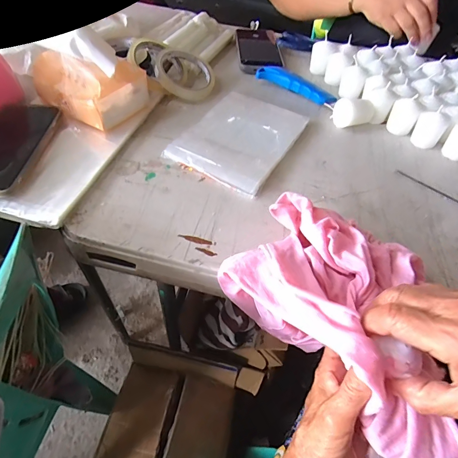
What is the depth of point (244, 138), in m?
0.44
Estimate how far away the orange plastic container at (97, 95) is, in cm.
45.3
